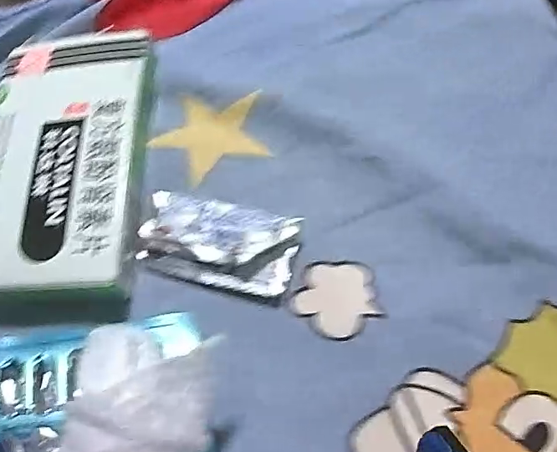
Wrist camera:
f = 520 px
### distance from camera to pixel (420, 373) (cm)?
Somewhere near 16.6 cm.

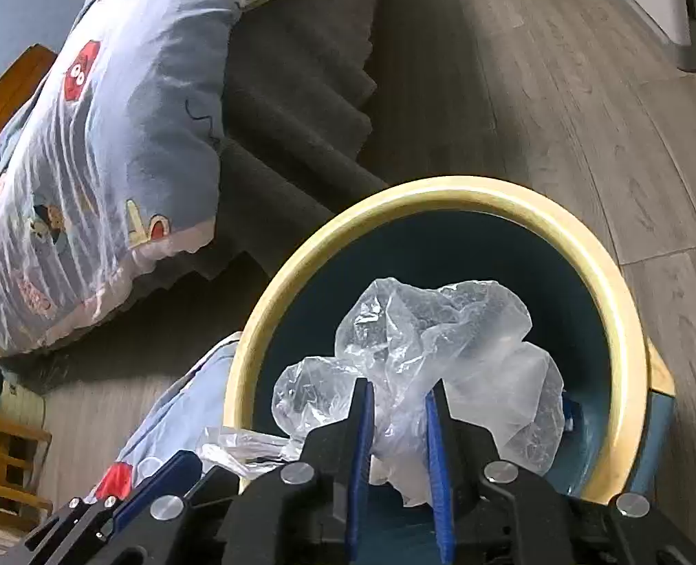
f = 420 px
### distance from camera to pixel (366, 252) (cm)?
Somewhere near 29.9 cm.

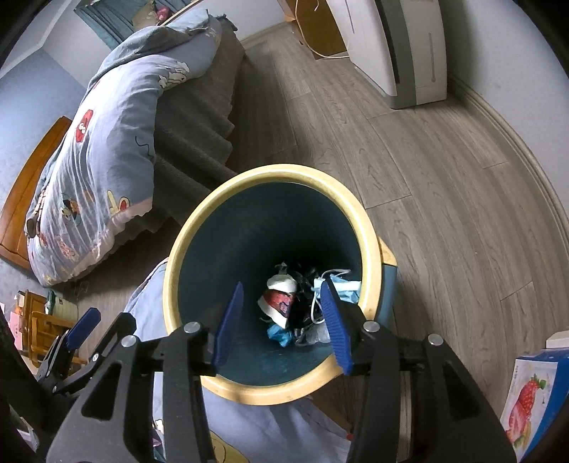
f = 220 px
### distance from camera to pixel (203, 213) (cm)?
Somewhere near 28.0 cm.

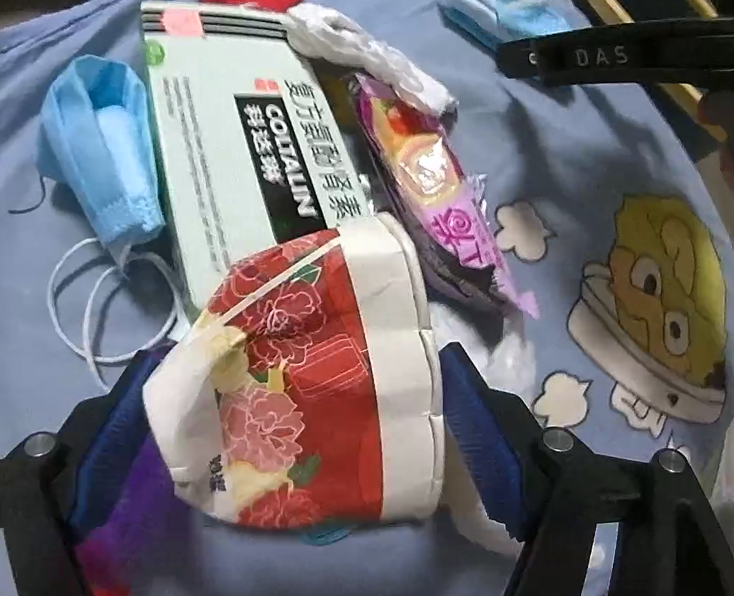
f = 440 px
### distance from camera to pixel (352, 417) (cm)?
Somewhere near 11.3 cm.

